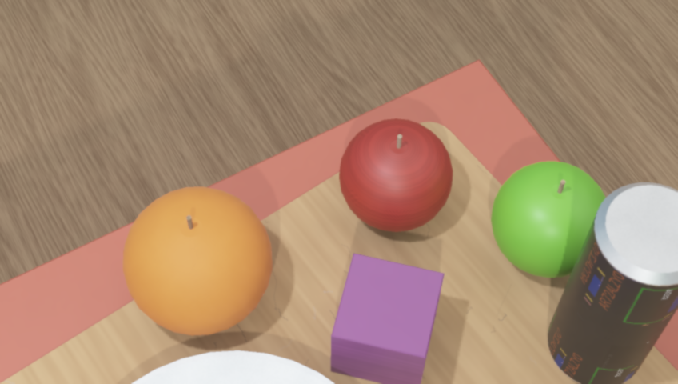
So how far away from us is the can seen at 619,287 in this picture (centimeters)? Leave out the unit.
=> 50.1
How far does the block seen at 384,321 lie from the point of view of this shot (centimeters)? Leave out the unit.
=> 56.5
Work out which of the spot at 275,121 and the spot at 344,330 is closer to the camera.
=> spot at 344,330
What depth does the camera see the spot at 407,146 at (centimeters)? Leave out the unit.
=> 60.7
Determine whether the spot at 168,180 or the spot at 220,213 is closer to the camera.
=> spot at 220,213
